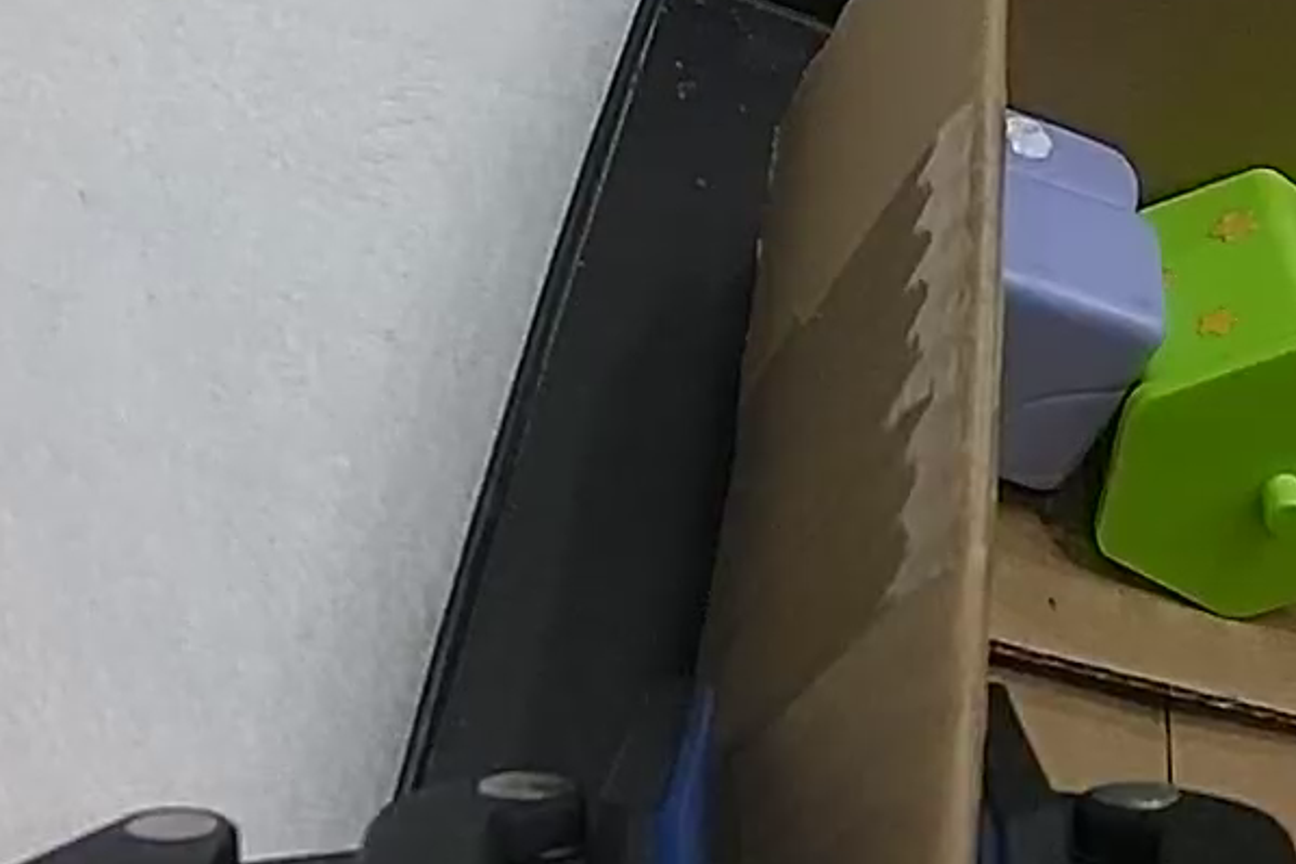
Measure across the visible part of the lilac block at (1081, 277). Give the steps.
Physical size ≈ 4.8 cm
Opposite edges: (1080, 471), (1083, 135)
Size in the image = sqrt((1083 - 1080)^2 + (471 - 135)^2) = 336 px
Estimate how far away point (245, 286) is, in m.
0.22
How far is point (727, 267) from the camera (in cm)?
25.3
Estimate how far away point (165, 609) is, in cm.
18.9
